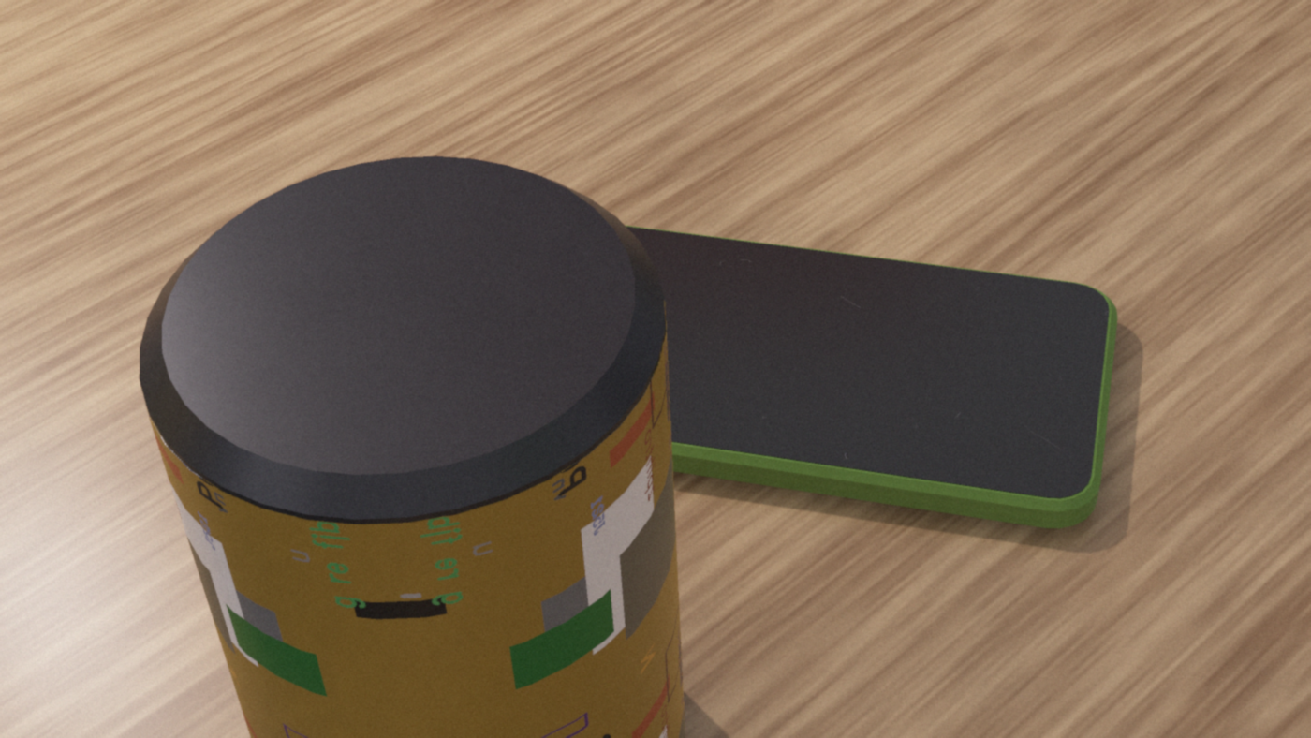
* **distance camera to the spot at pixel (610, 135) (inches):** 19
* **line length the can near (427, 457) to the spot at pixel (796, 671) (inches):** 5
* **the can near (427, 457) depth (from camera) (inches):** 10
